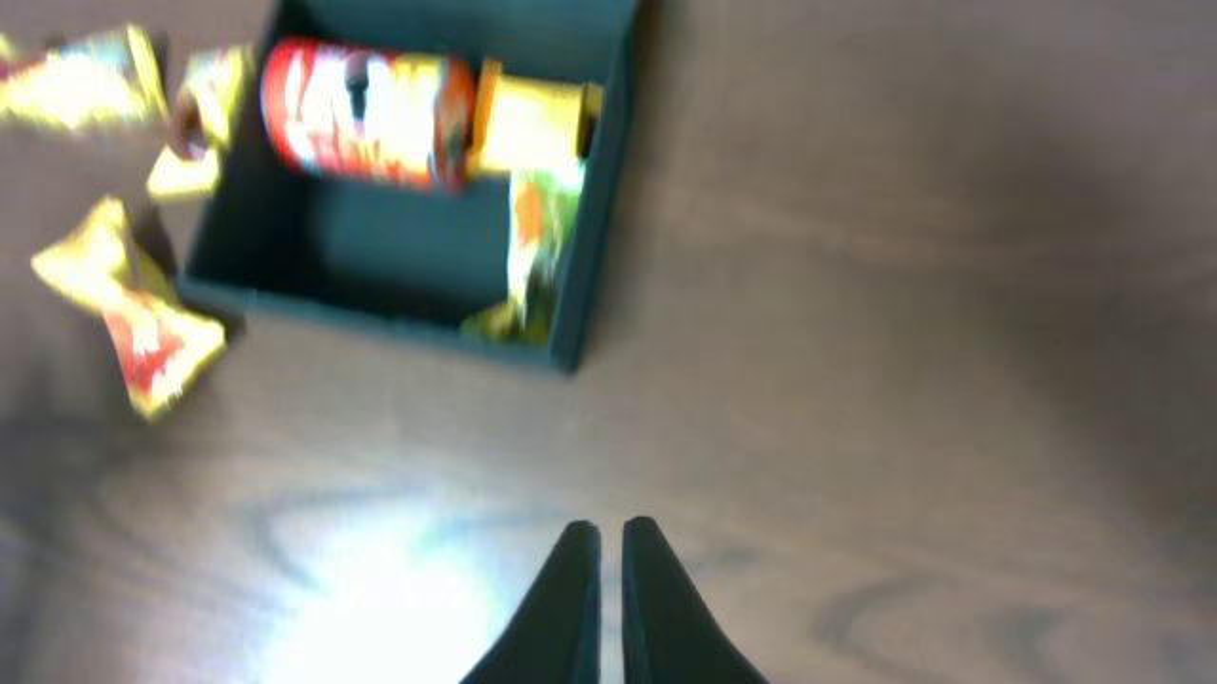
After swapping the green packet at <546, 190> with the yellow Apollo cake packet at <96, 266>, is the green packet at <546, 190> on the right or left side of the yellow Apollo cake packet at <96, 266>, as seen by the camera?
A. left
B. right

A

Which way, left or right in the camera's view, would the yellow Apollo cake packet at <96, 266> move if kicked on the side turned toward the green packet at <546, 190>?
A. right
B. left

B

